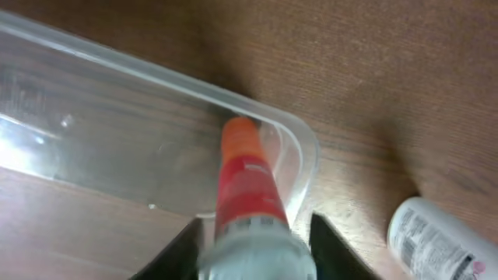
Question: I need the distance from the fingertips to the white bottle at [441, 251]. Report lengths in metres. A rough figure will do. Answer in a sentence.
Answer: The gap between the jaw tips and the white bottle at [441, 251] is about 0.17 m.

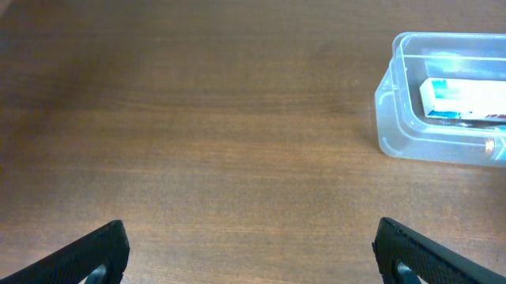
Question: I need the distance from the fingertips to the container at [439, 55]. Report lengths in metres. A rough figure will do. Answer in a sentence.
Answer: The gap between the jaw tips and the container at [439, 55] is about 0.37 m.

